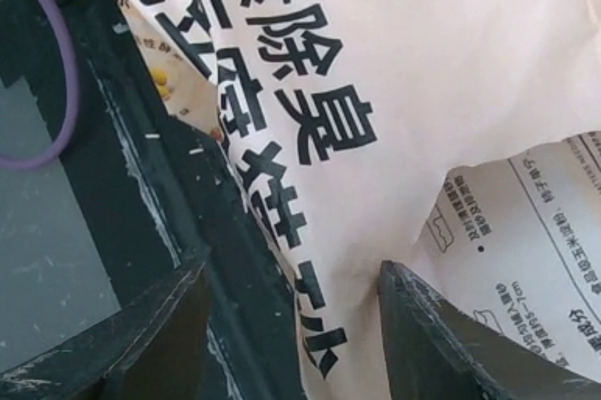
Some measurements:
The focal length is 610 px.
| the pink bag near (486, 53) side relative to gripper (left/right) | right |
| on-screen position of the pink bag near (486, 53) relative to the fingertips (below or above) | above |
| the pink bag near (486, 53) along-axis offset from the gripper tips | 1.6 in |
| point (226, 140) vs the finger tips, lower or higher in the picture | higher |
